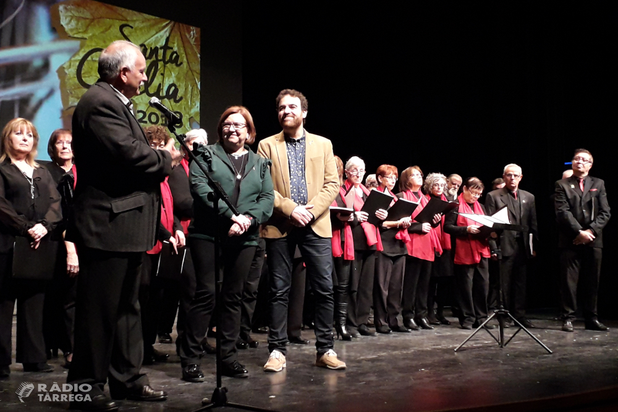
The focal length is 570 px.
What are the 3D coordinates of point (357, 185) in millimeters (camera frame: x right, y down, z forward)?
(439, -185, 5172)

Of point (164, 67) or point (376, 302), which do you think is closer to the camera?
point (376, 302)

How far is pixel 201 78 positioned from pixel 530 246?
417 cm

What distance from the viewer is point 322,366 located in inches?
135

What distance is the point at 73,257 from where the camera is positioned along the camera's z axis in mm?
3605

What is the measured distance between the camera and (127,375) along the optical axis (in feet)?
8.39

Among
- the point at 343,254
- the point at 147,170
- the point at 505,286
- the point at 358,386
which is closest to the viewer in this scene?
the point at 147,170

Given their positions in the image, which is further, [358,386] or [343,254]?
[343,254]

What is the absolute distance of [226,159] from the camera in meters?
3.17

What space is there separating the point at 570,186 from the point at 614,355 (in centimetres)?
204

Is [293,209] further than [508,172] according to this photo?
No

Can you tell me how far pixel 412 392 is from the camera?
279cm

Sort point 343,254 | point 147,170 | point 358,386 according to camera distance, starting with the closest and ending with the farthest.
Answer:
point 147,170 → point 358,386 → point 343,254

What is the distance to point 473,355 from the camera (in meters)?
3.90

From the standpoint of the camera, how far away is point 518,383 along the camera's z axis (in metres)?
3.01

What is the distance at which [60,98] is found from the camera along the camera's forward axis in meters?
5.66

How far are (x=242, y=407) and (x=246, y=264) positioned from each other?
2.84 feet

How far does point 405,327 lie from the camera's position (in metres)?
5.24

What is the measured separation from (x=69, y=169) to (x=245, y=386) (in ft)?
6.67

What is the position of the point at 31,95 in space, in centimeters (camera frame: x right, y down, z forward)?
(-265, -106, 547)

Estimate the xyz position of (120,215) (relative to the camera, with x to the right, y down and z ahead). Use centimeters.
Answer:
(-80, 4, 241)

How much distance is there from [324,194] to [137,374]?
4.79 feet

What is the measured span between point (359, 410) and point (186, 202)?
1.95m
